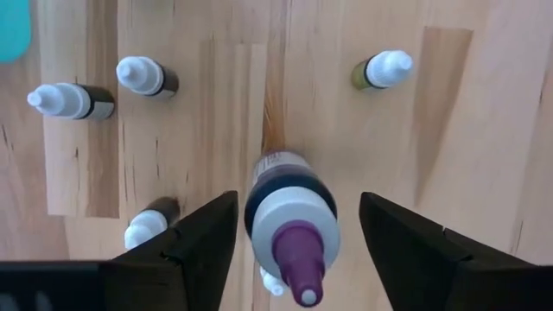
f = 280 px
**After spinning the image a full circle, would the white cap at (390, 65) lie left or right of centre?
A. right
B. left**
A.

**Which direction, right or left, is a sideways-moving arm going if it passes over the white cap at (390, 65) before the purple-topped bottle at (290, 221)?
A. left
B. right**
A.

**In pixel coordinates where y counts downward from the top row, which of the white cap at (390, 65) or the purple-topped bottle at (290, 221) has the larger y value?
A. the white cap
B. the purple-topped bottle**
B.

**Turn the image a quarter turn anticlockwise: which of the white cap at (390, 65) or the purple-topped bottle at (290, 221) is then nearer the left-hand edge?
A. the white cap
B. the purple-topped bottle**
A.

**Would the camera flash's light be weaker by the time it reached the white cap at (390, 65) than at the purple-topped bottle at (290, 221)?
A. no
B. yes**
B.

